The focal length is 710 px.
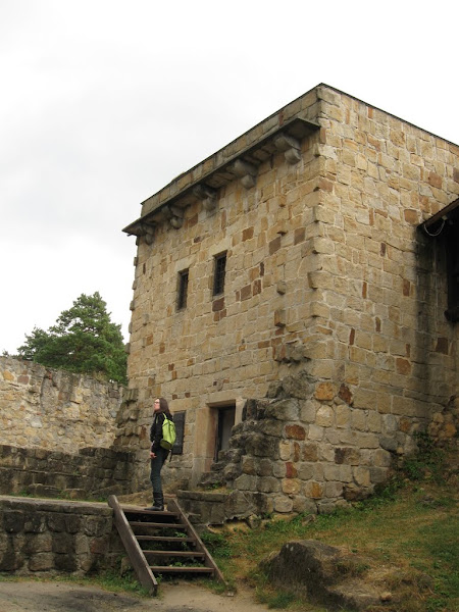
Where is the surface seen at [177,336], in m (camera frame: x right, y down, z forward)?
(-0.93, 0.55, 12.91)

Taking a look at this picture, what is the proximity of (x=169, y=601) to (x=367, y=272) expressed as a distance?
18.4 ft

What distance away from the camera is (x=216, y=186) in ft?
41.1

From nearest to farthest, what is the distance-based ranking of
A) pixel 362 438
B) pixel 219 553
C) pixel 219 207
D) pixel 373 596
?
1. pixel 373 596
2. pixel 219 553
3. pixel 362 438
4. pixel 219 207

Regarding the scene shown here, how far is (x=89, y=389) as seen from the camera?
1752 cm

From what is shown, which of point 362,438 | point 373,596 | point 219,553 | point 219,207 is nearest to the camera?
point 373,596

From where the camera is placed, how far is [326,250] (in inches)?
397

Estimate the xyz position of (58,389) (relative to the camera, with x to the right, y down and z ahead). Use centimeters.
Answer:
(-402, 196, 1677)

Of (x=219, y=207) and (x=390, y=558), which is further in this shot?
(x=219, y=207)

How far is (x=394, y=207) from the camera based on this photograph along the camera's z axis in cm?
1116

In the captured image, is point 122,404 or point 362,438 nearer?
point 362,438

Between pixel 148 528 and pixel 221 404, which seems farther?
pixel 221 404

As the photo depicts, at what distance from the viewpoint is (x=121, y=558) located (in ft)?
25.8

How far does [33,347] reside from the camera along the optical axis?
112 ft

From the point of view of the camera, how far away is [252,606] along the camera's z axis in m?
6.75

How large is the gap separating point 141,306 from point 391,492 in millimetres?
6689

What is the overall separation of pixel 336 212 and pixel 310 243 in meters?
0.64

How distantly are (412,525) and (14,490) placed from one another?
21.0 feet

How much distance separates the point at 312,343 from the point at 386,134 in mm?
3915

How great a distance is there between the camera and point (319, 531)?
27.6 feet

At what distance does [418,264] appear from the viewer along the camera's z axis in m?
11.3

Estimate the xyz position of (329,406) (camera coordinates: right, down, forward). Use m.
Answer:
(1.35, 1.35, 9.60)

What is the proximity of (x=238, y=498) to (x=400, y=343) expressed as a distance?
12.1 ft
